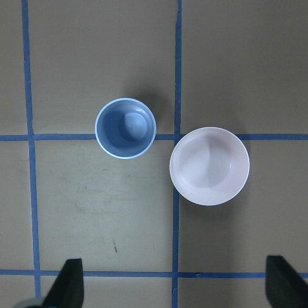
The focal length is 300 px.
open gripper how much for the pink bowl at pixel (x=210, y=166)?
Probably around 11.9 centimeters.
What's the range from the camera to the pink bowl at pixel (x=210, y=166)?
Roughly 48.7 centimeters.
